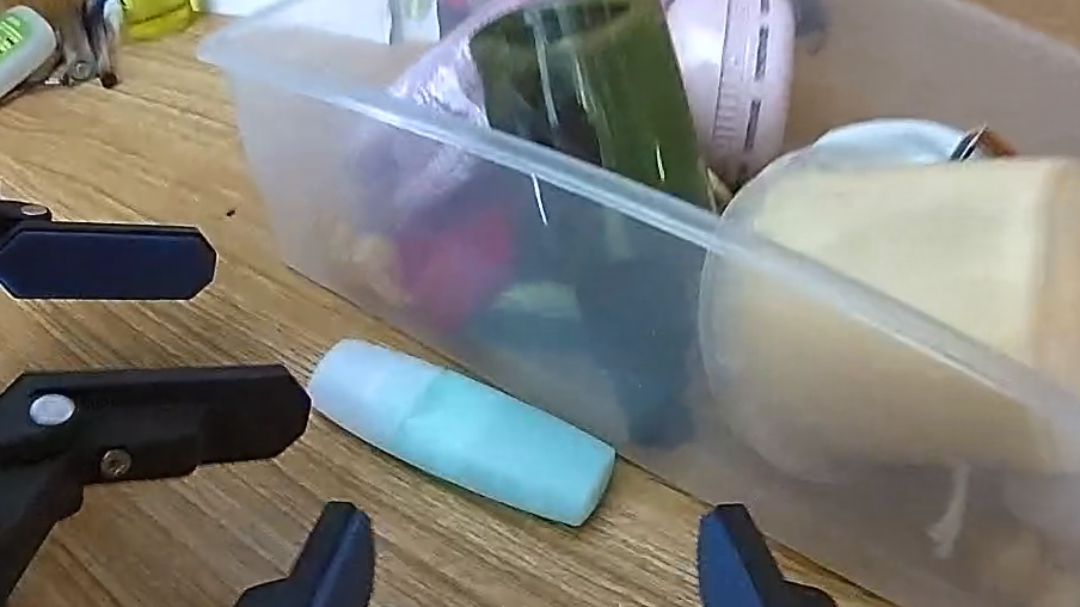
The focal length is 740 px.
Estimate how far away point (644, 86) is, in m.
0.133
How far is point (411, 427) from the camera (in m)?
0.158
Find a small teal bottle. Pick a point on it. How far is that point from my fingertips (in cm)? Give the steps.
Where the fingertips would meet: pixel (537, 541), depth ≈ 12.9 cm
Small teal bottle: pixel (453, 428), depth ≈ 15.7 cm
Forward = object depth - fingertip depth = 15.7 - 12.9 = 2.8 cm
Right of the fingertips ≈ -1.8 cm
Down from the fingertips ≈ -1.7 cm
Total distance = √(forward² + right² + down²) = √(2.8² + (-1.8)² + (-1.7)²) = 3.7 cm
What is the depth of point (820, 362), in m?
0.105
